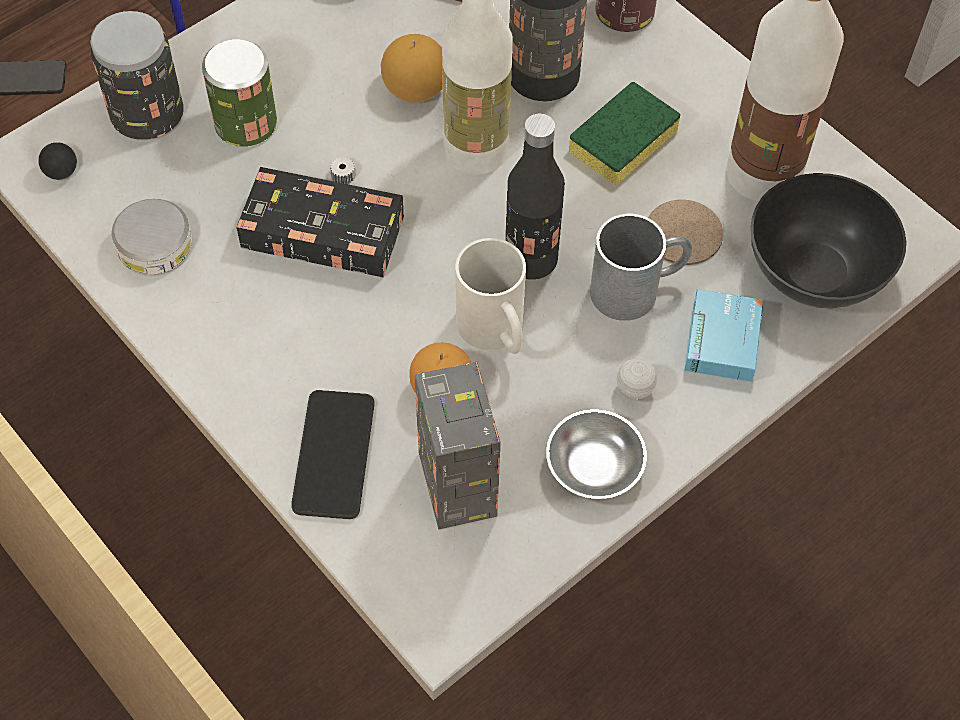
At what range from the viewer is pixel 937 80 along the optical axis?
2944 mm

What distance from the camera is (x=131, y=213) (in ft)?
5.670

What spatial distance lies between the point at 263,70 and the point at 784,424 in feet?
3.896

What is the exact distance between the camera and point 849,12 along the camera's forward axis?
303.1 centimetres

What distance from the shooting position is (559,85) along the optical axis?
1843mm

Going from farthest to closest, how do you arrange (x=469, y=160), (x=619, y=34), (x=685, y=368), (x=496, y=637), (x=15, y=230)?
(x=15, y=230)
(x=619, y=34)
(x=469, y=160)
(x=685, y=368)
(x=496, y=637)

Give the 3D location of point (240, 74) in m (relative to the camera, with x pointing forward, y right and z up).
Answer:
(1.736, -0.268, 0.319)

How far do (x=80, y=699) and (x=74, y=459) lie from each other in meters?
0.405

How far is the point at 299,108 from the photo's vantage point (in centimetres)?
185.3

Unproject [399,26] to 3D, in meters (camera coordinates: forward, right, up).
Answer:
(1.922, -0.100, 0.413)

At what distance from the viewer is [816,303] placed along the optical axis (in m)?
1.656

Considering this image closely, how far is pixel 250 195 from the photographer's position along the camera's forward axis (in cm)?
173.4

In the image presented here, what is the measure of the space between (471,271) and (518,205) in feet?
0.306

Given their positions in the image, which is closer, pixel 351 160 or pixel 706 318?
pixel 706 318

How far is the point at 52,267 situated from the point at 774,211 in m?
1.448

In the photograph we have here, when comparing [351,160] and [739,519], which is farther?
[739,519]

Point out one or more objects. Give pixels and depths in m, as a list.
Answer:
- coaster [689,226]: 1.764 m

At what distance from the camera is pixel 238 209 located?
5.826 feet
